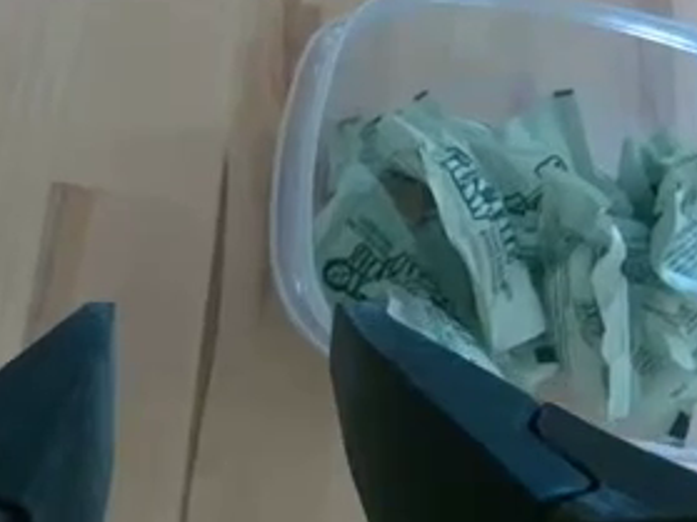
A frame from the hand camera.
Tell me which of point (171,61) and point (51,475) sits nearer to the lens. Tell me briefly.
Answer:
Point (51,475) is closest.
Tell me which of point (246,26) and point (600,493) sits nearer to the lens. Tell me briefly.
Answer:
Point (600,493) is closest.
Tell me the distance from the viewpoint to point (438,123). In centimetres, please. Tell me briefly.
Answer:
It's 19 cm away.
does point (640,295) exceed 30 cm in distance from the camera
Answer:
no
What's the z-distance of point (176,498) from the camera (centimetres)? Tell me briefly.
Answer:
Looks like 19 cm.
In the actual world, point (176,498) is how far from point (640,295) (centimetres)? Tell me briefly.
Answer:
About 12 cm apart.
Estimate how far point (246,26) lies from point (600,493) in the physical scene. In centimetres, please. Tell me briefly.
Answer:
18 cm
